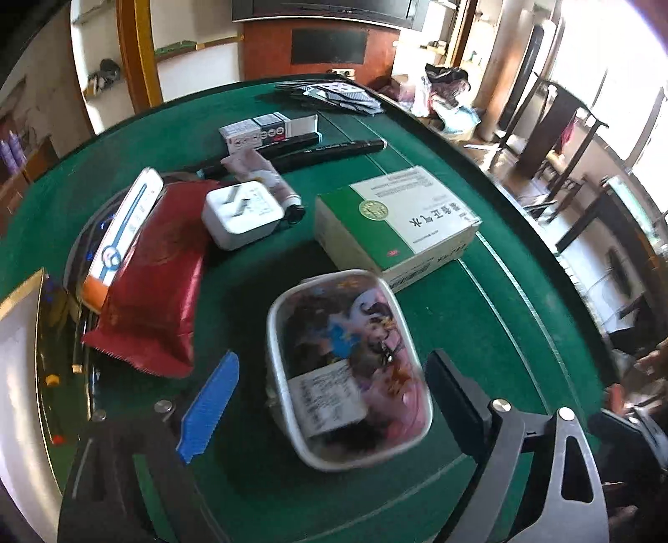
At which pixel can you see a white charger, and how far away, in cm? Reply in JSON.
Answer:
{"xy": [242, 212], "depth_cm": 15.9}

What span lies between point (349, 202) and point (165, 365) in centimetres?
14.8

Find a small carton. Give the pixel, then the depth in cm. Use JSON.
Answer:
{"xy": [267, 129], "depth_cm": 23.4}

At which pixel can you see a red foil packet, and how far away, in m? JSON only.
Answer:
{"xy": [155, 283], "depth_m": 0.138}

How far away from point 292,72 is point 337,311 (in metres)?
1.690

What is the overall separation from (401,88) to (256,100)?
1.475 metres

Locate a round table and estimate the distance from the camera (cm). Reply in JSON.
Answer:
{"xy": [480, 318], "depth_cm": 17.2}

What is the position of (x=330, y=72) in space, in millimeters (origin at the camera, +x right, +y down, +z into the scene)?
(-9, -1369, 1273)

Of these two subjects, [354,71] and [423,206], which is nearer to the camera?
[423,206]

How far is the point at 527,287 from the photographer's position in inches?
7.55

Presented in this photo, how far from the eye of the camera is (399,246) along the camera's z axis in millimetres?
142

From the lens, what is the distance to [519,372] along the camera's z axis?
0.150m

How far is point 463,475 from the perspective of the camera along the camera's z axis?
11.2cm

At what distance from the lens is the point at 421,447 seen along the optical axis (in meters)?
0.123

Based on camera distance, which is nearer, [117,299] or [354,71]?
[117,299]

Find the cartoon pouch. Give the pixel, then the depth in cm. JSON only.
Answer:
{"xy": [349, 366], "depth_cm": 11.4}

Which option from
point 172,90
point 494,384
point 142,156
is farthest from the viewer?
point 172,90

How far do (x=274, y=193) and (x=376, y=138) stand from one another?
0.192m

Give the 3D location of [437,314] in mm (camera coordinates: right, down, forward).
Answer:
(75, 24, 171)

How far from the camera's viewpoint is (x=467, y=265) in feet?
0.647

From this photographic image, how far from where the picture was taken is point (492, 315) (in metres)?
0.174

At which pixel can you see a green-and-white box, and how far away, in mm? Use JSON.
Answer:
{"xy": [396, 221], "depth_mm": 152}

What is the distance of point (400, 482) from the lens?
0.366 ft
